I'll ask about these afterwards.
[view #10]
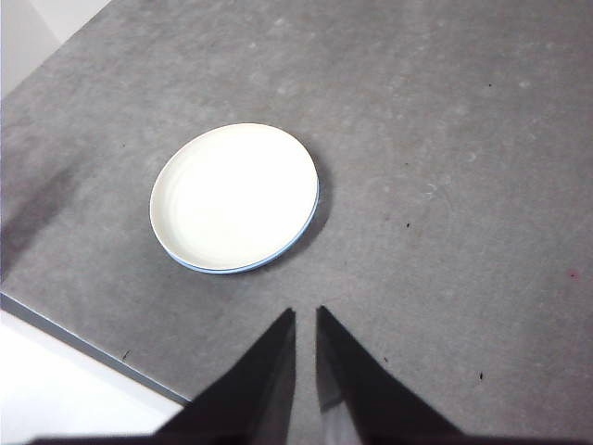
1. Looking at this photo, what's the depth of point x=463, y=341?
about 38.0 cm
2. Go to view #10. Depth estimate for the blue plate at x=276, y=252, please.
about 44.4 cm
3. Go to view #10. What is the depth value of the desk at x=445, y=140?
about 51.1 cm
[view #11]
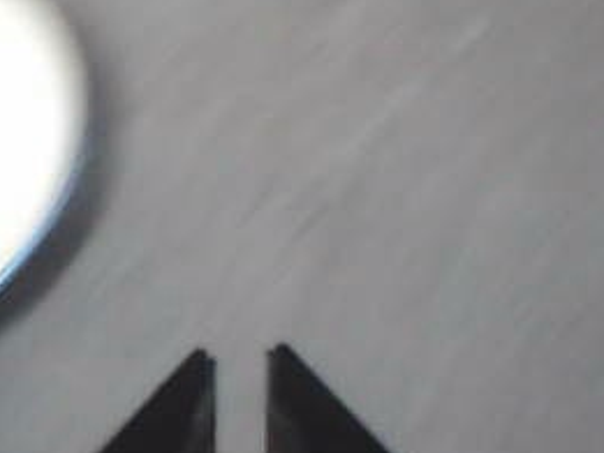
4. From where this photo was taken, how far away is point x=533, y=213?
about 43.3 cm
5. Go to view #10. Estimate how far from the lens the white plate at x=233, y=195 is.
about 51.3 cm
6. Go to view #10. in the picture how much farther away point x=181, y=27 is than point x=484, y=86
about 22.9 cm
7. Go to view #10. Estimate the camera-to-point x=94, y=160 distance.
about 61.5 cm
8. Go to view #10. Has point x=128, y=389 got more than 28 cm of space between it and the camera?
yes
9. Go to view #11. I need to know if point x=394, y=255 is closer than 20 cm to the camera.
no
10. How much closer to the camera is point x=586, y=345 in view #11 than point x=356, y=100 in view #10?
17.8 cm
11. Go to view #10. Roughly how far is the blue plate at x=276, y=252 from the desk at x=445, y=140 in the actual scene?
about 25.0 cm
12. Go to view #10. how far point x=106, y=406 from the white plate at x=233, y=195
about 26.1 cm
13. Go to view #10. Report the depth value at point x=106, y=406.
about 41.4 cm
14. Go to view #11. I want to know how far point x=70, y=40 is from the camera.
about 49.4 cm
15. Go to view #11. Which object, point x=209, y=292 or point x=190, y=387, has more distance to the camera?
point x=209, y=292
